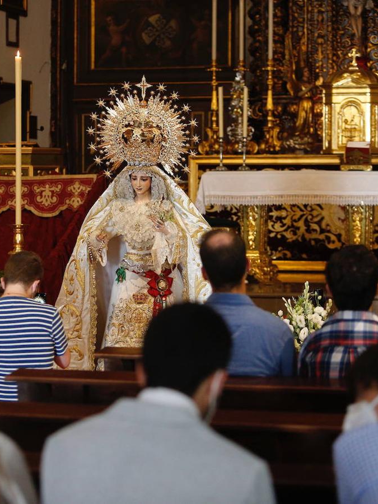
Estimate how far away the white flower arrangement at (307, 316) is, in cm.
562.9
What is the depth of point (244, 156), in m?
9.703
